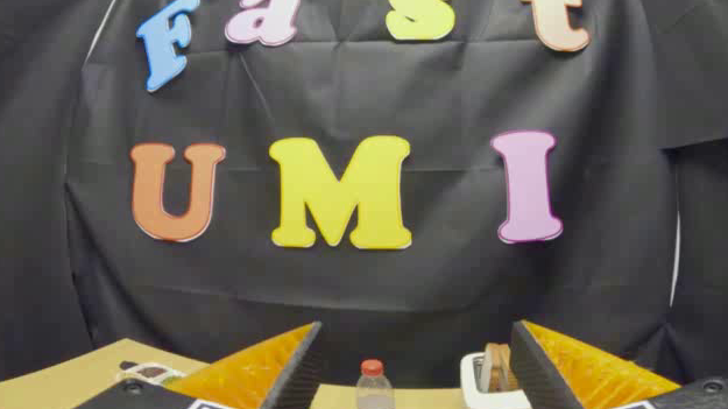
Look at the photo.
Q1. If I drew a straight line from point (344, 201) to the small plastic bottle at (374, 403), how long would it be? Give it in inches. Return JSON.
A1. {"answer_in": 21.3}

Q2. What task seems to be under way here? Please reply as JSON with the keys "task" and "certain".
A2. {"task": "possibly approaching items on a table with an open gripper", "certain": false}

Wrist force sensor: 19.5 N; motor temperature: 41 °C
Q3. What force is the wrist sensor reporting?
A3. 19.5 N

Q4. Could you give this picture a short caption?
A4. Gripper facing colorful letters on black cloth

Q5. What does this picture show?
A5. A gripper with orange and black fingers reaches over a tan table holding a red-capped bottle and a white object, in front of a black cloth decorated with colorful letters.

